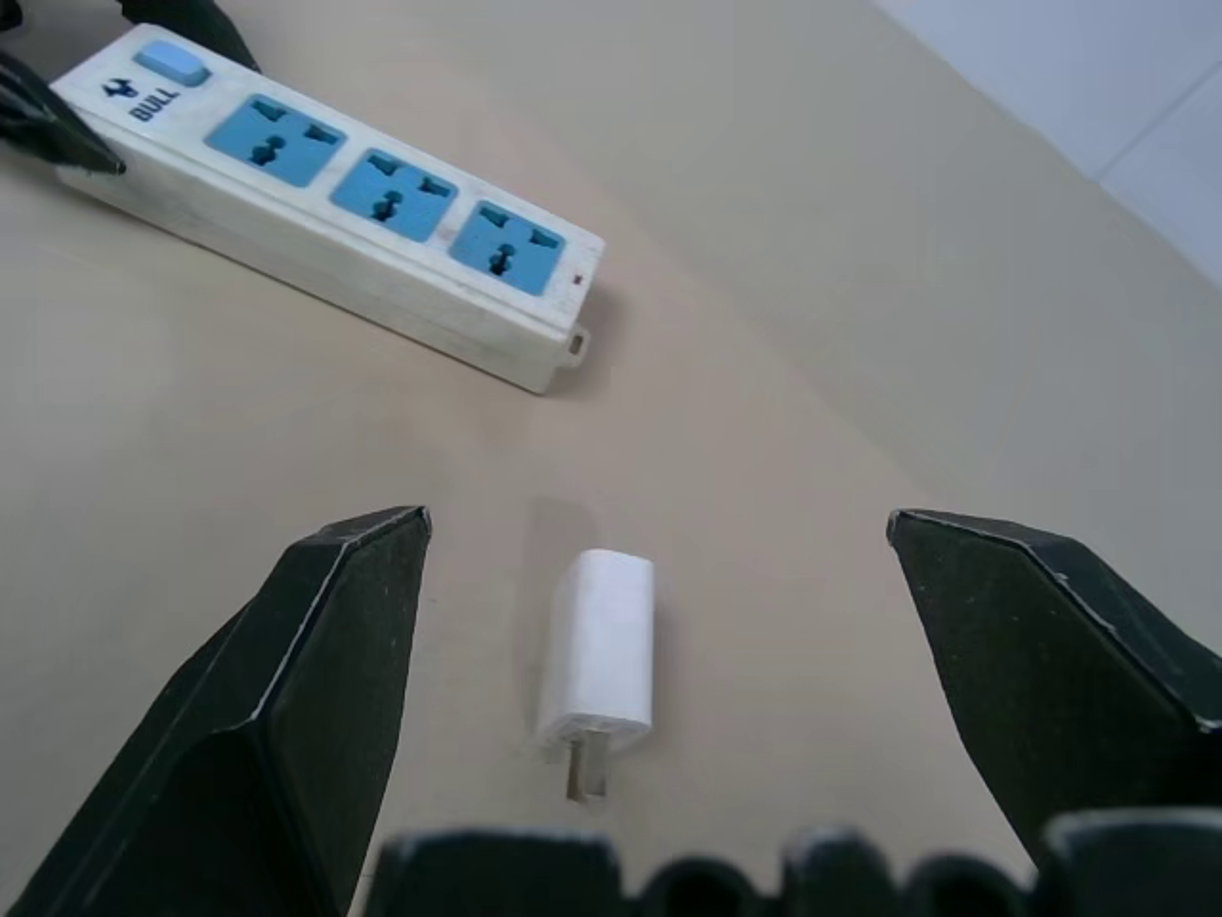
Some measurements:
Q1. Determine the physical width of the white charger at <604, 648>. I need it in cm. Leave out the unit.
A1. 3.2

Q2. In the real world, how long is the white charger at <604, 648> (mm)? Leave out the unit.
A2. 65

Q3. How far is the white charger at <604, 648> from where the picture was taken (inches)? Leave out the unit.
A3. 7.8

